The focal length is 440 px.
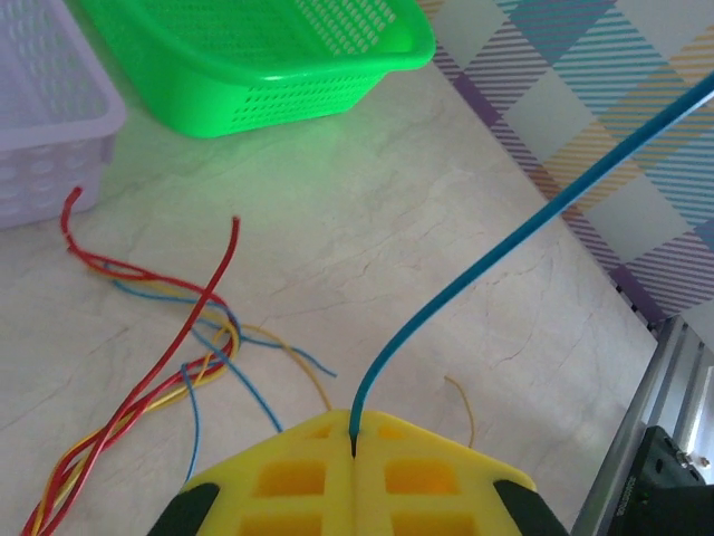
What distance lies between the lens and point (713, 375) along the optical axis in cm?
52.4

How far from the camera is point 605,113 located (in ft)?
1.75

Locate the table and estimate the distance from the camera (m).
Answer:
[368,257], 0.349 m

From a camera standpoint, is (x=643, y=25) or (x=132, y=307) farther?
(x=643, y=25)

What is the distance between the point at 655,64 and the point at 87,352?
0.61 meters

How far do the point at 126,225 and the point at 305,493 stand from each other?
0.24m

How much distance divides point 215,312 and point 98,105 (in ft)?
0.41

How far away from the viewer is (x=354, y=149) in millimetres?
404

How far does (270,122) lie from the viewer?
343mm

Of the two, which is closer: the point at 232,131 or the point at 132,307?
the point at 132,307

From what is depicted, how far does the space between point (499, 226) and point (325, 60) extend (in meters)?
0.27

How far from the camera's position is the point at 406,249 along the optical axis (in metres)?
0.38

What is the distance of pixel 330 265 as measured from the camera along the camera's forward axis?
327 millimetres

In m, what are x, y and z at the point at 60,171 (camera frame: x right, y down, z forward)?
(-0.142, -0.048, 0.212)

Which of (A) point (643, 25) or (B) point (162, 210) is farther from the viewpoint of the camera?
(A) point (643, 25)

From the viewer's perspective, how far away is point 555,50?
54.5 cm

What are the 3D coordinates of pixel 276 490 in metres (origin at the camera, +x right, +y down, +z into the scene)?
(-0.012, 0.036, 0.071)

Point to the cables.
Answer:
[219, 335]

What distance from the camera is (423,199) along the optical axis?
1.375 ft
